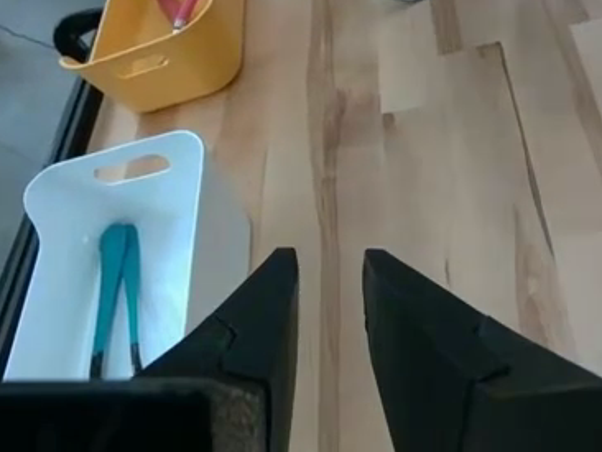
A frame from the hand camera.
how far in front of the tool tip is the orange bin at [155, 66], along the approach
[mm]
326 mm

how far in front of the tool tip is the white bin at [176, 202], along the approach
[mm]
254 mm

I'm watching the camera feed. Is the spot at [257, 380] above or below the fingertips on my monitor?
below

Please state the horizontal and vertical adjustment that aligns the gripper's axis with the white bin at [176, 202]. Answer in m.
0.087 m to the left, 0.092 m down

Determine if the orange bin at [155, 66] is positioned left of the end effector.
yes

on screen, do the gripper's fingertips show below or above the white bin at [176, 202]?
below

